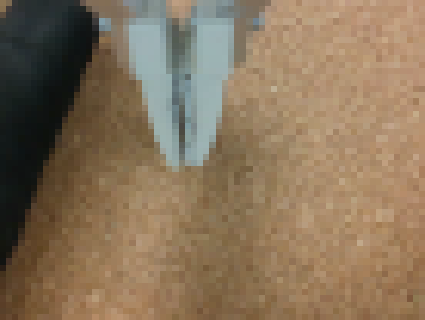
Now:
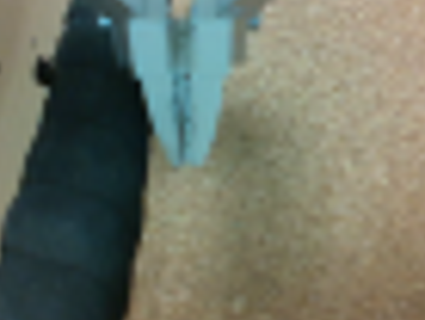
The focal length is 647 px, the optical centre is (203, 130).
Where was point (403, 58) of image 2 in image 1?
[313, 81]
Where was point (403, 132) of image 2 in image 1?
[292, 153]
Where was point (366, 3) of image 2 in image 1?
[294, 23]
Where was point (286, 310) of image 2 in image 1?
[138, 308]
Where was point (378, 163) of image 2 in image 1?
[260, 180]
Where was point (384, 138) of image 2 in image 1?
[273, 157]
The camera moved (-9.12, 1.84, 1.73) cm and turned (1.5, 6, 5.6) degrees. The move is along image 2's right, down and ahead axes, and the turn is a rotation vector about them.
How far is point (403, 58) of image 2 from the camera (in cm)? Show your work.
Same point in image 1: (313, 81)
Lens distortion: small
Corrected for the turn = (313, 81) rotated by (-1.5, -6, -5.6) degrees = (240, 91)
Parallax in x = 240 − 403 = -163 px
Pixels from centre = 240 − 203 = 37 px
Depth = (focal length × move right − pixels from centre × move ahead) / parallax = (647 × (-9.12) − 37 × 1.73) / (-163) = (-5900.64 − 64.01) / (-163) = -5964.65 / (-163) = 36.6 cm
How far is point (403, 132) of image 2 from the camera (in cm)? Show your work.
Same point in image 1: (292, 153)
Lens distortion: small
Corrected for the turn = (292, 153) rotated by (-1.5, -6, -5.6) degrees = (226, 164)
Parallax in x = 226 − 403 = -177 px
Pixels from centre = 226 − 203 = 23 px
Depth = (focal length × move right − pixels from centre × move ahead) / parallax = (647 × (-9.12) − 23 × 1.73) / (-177) = (-5900.64 − 39.79) / (-177) = -5940.43 / (-177) = 33.6 cm
